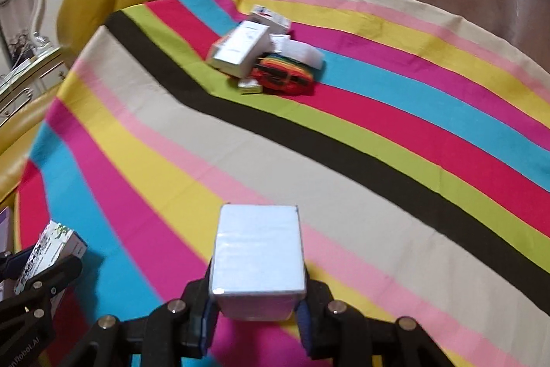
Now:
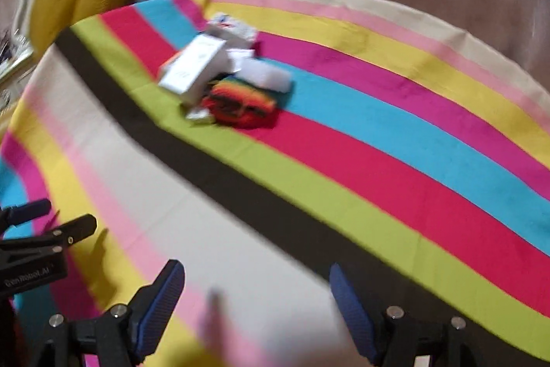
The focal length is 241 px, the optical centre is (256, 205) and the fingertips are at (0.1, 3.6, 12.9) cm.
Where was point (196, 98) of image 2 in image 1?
[245, 71]
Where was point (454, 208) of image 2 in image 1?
[465, 153]
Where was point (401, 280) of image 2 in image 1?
[433, 197]
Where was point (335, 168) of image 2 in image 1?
[367, 121]
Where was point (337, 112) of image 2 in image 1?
[363, 83]
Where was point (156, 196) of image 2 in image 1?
[221, 141]
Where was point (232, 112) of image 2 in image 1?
[279, 80]
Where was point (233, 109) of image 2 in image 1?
[280, 78]
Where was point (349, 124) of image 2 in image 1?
[373, 91]
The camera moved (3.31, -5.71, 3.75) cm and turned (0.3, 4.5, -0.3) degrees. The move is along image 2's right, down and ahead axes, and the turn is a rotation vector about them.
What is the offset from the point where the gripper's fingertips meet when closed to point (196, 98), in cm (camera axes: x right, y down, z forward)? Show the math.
Match in image 1: (245, 71)
Lens distortion: too large to triangulate
Estimated depth ~ 24.0 cm
Right of the camera ~ -6.6 cm
Down from the camera ~ -11.8 cm
From the fingertips = (right, down, depth) - fingertips = (-6.6, -11.8, 24.0) - (0.1, 3.6, 12.9) = (-6.7, -15.4, 11.1) cm
Between the fingers? no
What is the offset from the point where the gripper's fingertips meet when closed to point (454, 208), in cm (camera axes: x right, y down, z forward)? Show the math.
Match in image 1: (465, 153)
Lens distortion: too large to triangulate
Estimated depth ~ 16.3 cm
Right of the camera ~ 17.9 cm
Down from the camera ~ 0.3 cm
From the fingertips = (right, down, depth) - fingertips = (17.9, 0.3, 16.3) - (0.1, 3.6, 12.9) = (17.8, -3.3, 3.4) cm
Between the fingers? no
